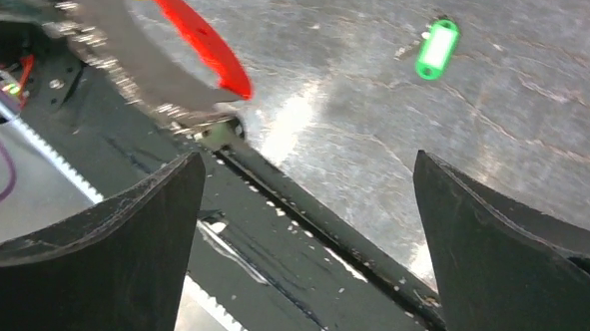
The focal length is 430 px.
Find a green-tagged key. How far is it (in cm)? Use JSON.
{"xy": [443, 40], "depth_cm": 33.9}
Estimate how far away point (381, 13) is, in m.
0.359
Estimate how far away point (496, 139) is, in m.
0.332
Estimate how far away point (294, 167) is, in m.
0.384
